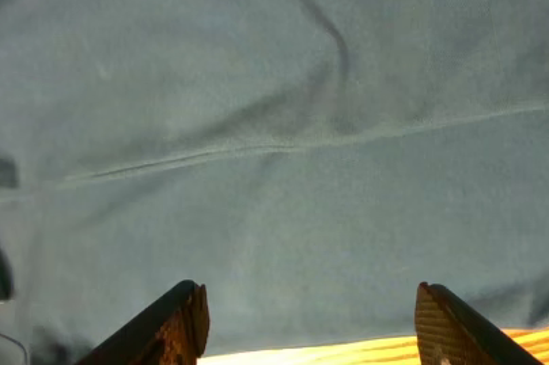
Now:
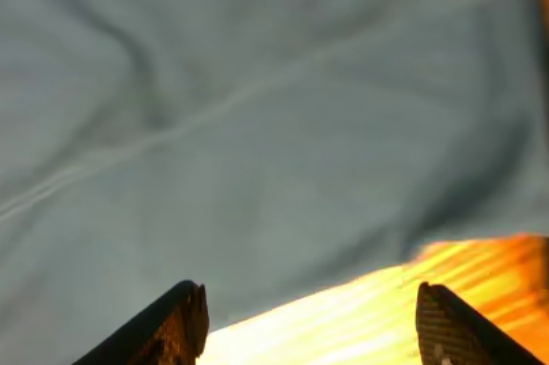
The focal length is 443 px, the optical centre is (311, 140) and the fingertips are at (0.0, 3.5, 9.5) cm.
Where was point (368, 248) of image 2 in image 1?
[498, 303]
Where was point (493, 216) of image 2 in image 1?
out of view
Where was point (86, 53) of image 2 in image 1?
[291, 40]
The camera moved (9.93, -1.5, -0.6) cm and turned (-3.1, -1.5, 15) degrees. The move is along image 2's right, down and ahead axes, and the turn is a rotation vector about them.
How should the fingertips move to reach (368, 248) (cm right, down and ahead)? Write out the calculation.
In image 1: (498, 303)
Lens distortion: small
With the camera's turn undone = (498, 303) rotated by (3.1, 1.5, -15) degrees = (542, 224)
Shift in x = 542 - 368 = 174 px
Pixels from centre = 542 - 311 = 231 px
Depth = (focal length * move right - pixels from centre * move ahead) / shift = (443 * 9.93 - 231 * (-0.6)) / 174 = (4398.99 - (-138.6)) / 174 = 4537.59 / 174 = 26.1 cm
Right of the camera = (x - centre x) * depth / focal length = (368 - 311) * 26.1 / 443 = 3.4 cm
Down from the camera = (y - centre y) * depth / focal length = (248 - 140) * 26.1 / 443 = 6.4 cm
From the fingertips = (right, down, depth) - fingertips = (3.4, 6.4, 26.1) - (0.0, 3.5, 9.5) = (3.4, 2.9, 16.6) cm
Would closing now pinch that exact spot? no
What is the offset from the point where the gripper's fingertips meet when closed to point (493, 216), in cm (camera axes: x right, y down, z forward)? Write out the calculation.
In image 1: out of view, so can't triangulate
Depth by eye: about 23.8 cm
Right of the camera = (x - centre x) * depth / focal length = (493 - 311) * 23.8 / 443 = 9.8 cm
Down from the camera = (y - centre y) * depth / focal length = (216 - 140) * 23.8 / 443 = 4.1 cm
From the fingertips = (right, down, depth) - fingertips = (9.8, 4.1, 23.8) - (0.0, 3.5, 9.5) = (9.8, 0.6, 14.3) cm
Would closing now pinch that exact spot? no
